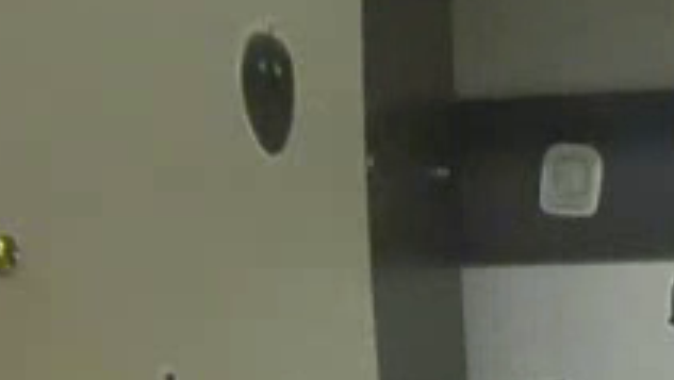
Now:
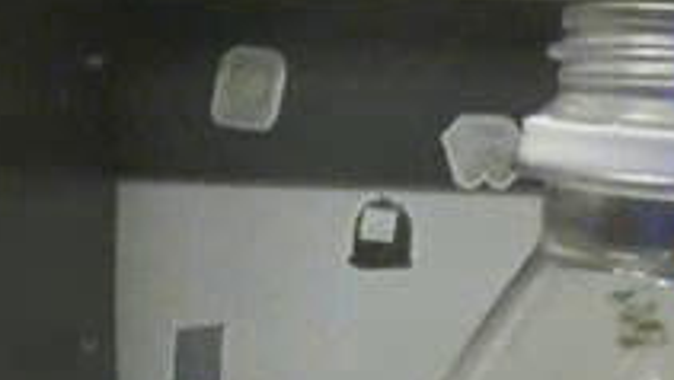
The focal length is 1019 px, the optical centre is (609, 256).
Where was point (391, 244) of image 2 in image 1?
out of view
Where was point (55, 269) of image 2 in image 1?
[421, 348]
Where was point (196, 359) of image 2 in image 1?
out of view
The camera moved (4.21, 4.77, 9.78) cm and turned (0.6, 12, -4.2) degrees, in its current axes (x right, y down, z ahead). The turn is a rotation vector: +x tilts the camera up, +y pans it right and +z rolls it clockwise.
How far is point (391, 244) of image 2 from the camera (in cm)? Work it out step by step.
Same point in image 1: out of view, so can't triangulate
Depth ≈ 53.2 cm
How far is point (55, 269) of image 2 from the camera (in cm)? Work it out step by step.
Same point in image 1: (421, 348)
Lens distortion: too large to triangulate
Depth ≈ 41.8 cm
